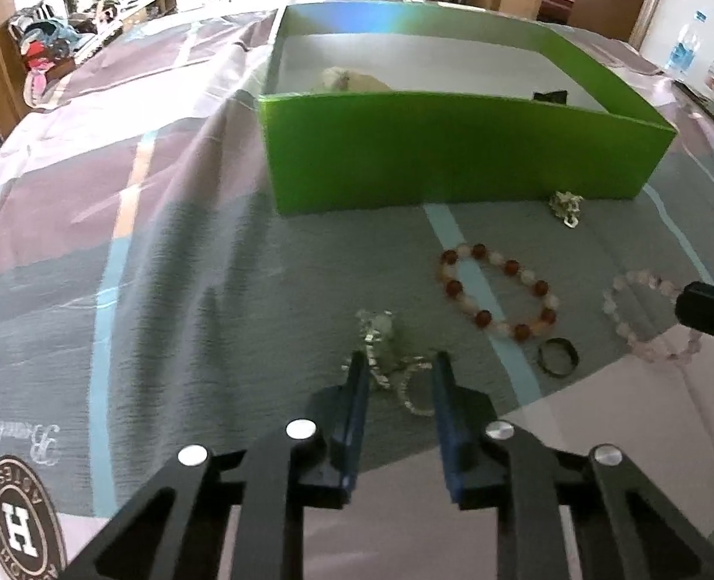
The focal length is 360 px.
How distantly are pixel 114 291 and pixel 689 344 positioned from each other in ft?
1.113

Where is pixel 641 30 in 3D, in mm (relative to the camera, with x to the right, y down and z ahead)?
(921, -866, 664)

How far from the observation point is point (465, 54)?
0.951 ft

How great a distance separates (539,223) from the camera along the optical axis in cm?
19.8

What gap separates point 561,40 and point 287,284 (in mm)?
348

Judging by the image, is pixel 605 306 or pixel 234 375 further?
pixel 605 306

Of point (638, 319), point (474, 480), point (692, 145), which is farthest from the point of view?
point (692, 145)

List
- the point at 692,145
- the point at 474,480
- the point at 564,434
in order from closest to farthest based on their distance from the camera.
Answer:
the point at 474,480
the point at 564,434
the point at 692,145

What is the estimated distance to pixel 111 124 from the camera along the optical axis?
0.257m

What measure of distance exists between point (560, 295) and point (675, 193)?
8.90 inches

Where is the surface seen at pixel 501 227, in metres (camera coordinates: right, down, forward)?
(0.083, -0.036, 0.195)

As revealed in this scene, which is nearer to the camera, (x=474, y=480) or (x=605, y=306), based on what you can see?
(x=474, y=480)

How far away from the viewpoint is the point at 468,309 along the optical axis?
164mm

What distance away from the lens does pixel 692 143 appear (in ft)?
1.014

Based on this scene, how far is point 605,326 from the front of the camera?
0.524 feet

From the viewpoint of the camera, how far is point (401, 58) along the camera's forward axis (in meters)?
0.290

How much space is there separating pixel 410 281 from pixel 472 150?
0.075 meters

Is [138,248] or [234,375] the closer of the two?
[234,375]

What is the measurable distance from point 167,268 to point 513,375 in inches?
6.76

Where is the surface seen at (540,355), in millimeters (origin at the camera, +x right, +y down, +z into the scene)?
(85, 32, 152)

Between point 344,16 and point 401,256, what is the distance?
0.790 ft

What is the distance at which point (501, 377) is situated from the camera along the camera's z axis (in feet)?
0.481

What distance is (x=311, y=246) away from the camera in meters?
0.183
